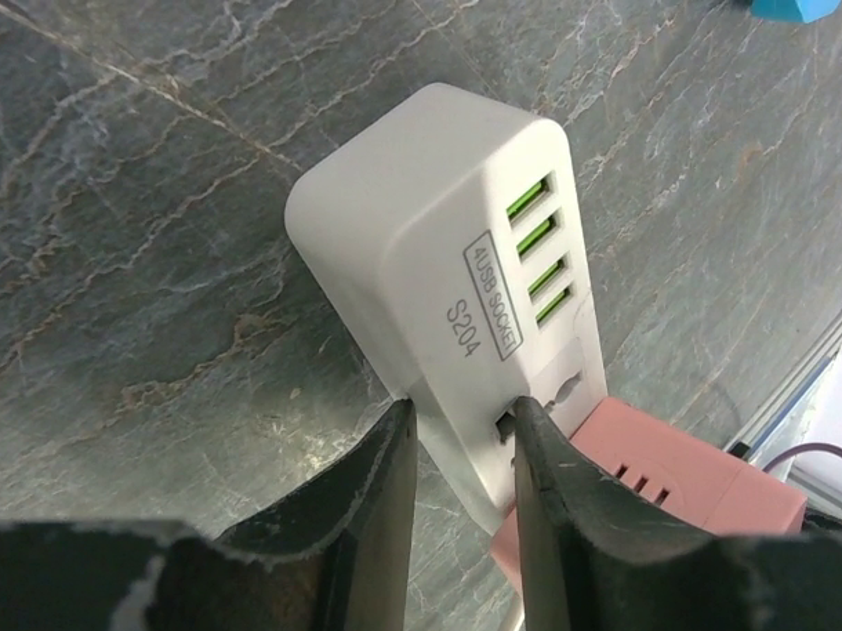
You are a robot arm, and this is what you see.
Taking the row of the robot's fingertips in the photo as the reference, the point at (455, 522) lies below it.
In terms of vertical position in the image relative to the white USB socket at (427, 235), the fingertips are further down.
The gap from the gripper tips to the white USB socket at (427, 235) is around 61 mm.
